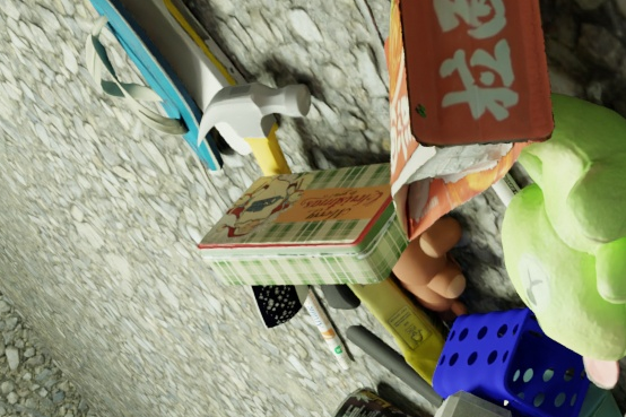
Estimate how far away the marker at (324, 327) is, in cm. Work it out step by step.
Opposite edges: (304, 292), (350, 367)
Actual size across the line of sight: about 10.9 cm
Apparent size = sqrt((350 - 304)^2 + (367 - 292)^2) = 88 px
Focal length: about 1040 px
Distance = focal length * actual size / apparent size = 1040 * 10.9 / 88 = 128.8 cm
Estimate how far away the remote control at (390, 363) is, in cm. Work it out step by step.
Opposite edges: (348, 326), (442, 400)
Actual size across the line of sight: about 14.0 cm
Apparent size = sqrt((442 - 348)^2 + (400 - 326)^2) = 120 px
Distance = focal length * actual size / apparent size = 1040 * 14.0 / 120 = 121.3 cm
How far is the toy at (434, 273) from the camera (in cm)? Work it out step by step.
Opposite edges: (445, 216), (445, 318)
Actual size across the line of sight: about 9.3 cm
Apparent size = 318 - 216 = 102 px
Distance = focal length * actual size / apparent size = 1040 * 9.3 / 102 = 94.8 cm
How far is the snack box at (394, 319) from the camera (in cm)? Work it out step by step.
Opposite edges: (351, 284), (429, 383)
Actual size across the line of sight: about 12.2 cm
Apparent size = sqrt((429 - 351)^2 + (383 - 284)^2) = 126 px
Distance = focal length * actual size / apparent size = 1040 * 12.2 / 126 = 100.7 cm
